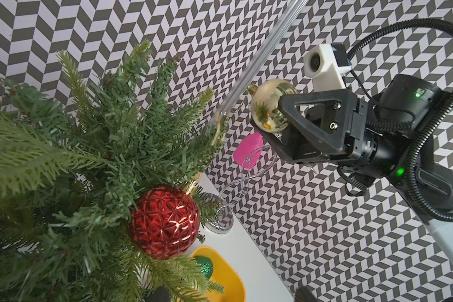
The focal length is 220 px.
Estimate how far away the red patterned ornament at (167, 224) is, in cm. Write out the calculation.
Real size ≈ 5.1 cm
Edges: (140, 197), (189, 246)
Apparent size = √((189 − 140)² + (246 − 197)²) = 69 px
Depth = focal length × real size / apparent size = 220 × 5.1 / 69 = 16.3 cm
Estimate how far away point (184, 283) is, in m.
0.173
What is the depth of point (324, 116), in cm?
24.2
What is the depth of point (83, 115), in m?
0.178
